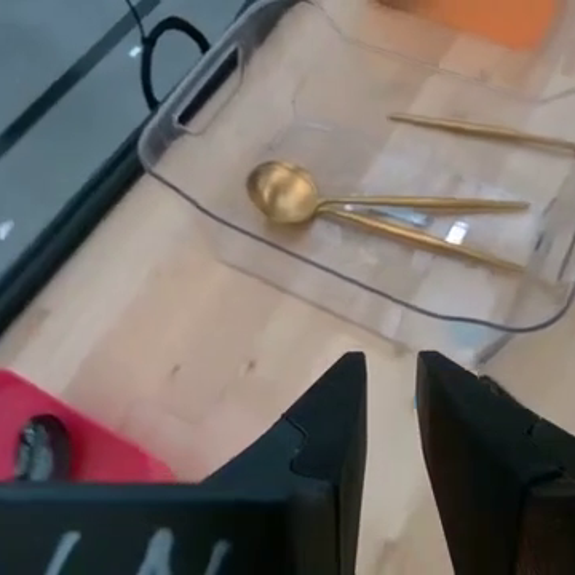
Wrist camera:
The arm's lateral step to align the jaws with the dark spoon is 19 centimeters to the left.
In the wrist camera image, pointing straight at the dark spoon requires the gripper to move down.
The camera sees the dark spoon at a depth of 30 centimeters.
